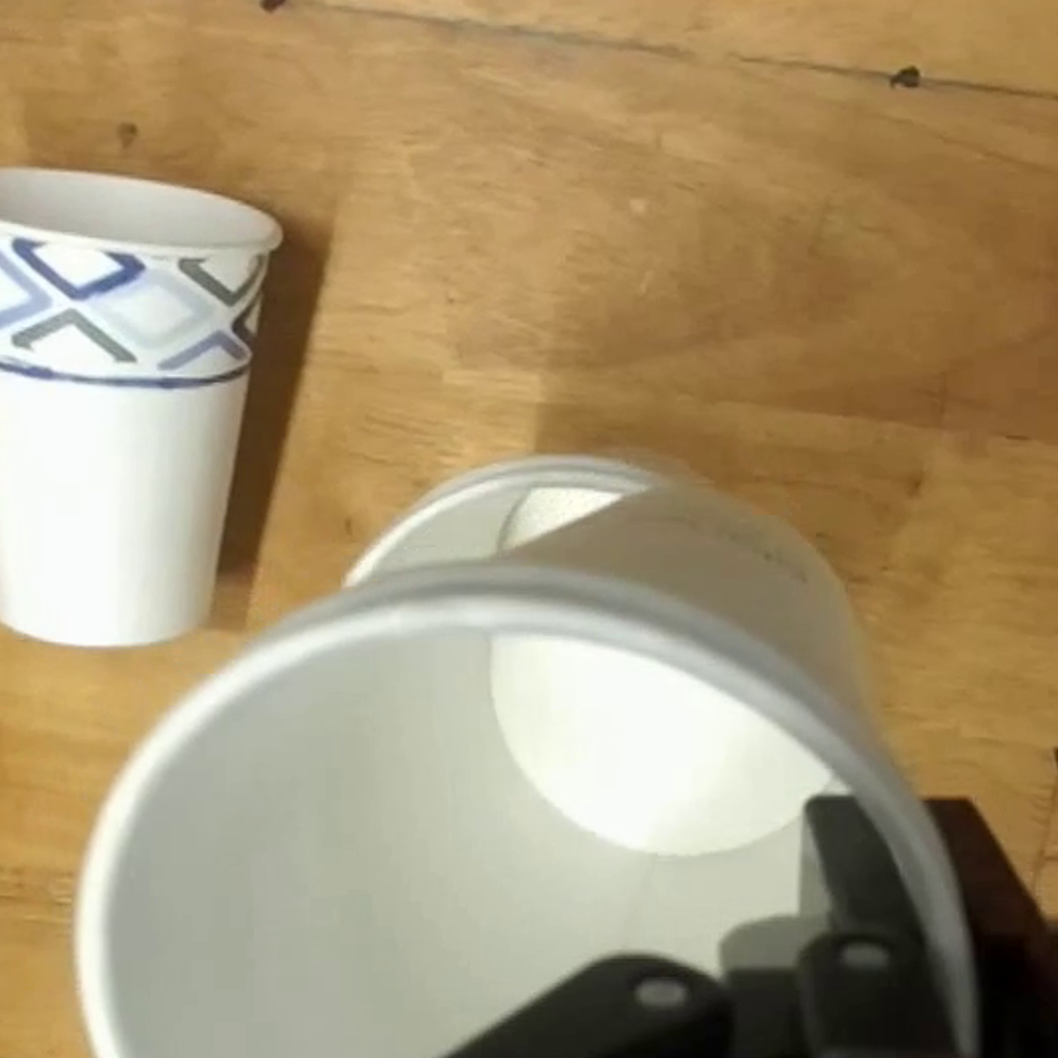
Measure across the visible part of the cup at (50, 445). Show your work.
Physical size ≈ 10.7 cm
Edges: (15, 628), (103, 175)
Size in the image = √((103 − 15)² + (628 − 175)²) = 461 px
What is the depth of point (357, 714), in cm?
19.9
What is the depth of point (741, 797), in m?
0.249
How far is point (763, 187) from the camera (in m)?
0.338
